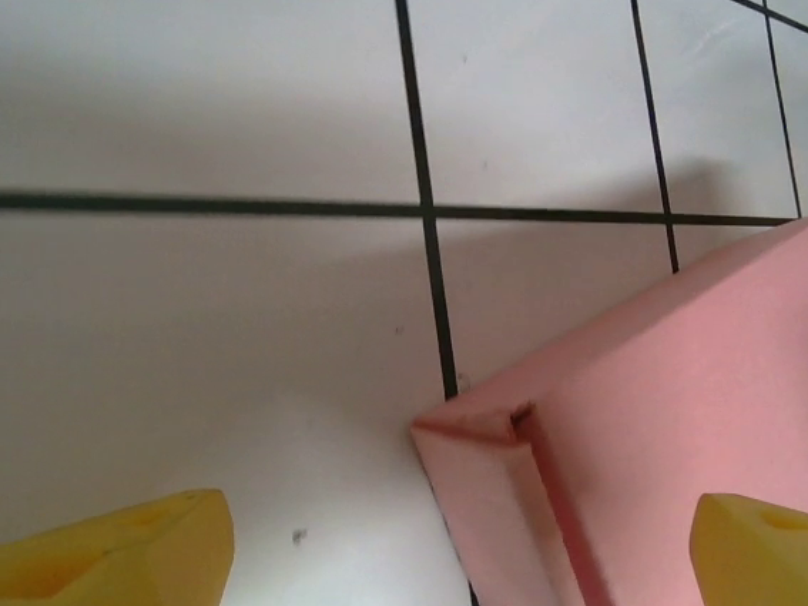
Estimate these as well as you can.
- What's the distance from the claw tips to the pink paper box at (x=743, y=378) in mm? A rough figure will do.
- 84mm
